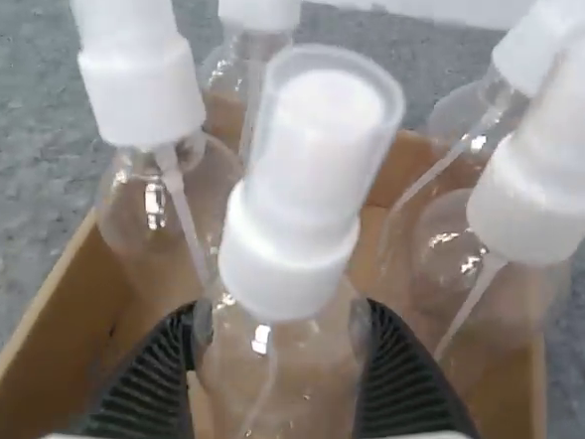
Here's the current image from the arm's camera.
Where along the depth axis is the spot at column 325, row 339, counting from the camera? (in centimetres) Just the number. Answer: 10.0
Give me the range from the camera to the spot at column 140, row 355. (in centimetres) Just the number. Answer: 10.5
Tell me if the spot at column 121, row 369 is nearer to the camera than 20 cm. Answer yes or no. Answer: yes
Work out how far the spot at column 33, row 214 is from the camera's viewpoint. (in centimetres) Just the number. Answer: 25.2
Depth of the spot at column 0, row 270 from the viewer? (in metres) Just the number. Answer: 0.232
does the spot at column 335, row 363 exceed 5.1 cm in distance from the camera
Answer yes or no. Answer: yes
